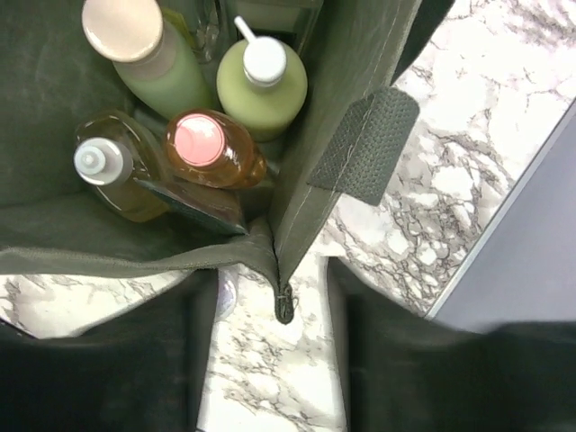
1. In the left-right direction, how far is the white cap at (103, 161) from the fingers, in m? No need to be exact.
0.11 left
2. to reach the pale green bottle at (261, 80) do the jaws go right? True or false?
false
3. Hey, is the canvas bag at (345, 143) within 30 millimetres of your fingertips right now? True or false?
false
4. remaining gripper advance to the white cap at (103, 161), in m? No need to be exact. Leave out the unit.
0.09
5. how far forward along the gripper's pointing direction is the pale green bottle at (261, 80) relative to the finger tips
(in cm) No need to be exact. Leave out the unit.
15
